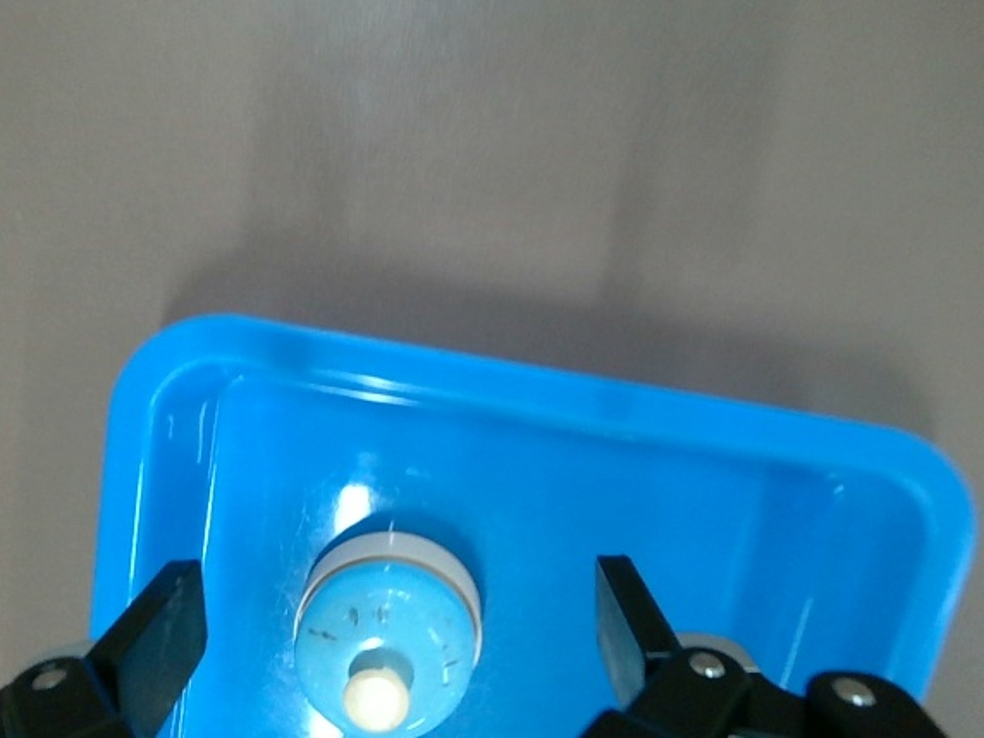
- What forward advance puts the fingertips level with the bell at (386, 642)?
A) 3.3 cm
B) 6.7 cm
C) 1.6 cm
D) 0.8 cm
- A
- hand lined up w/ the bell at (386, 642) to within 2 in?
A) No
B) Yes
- B
